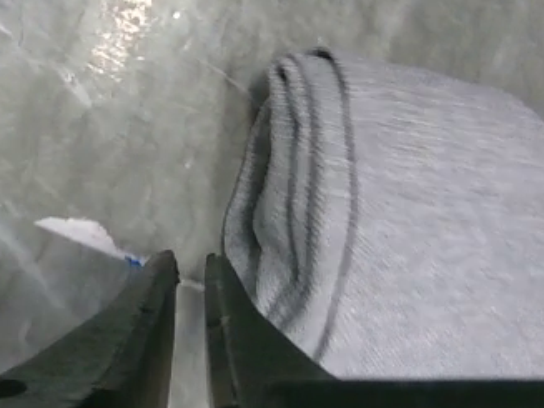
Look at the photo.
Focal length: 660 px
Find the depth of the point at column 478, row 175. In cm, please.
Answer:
Its depth is about 17.6cm.
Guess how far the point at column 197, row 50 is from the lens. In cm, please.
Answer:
It's 15.9cm away.
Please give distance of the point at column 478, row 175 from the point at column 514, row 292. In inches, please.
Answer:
About 1.5in apart.
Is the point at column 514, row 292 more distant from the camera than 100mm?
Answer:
Yes.
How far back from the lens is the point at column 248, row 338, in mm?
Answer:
95mm.
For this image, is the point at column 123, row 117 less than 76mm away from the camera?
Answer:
No.
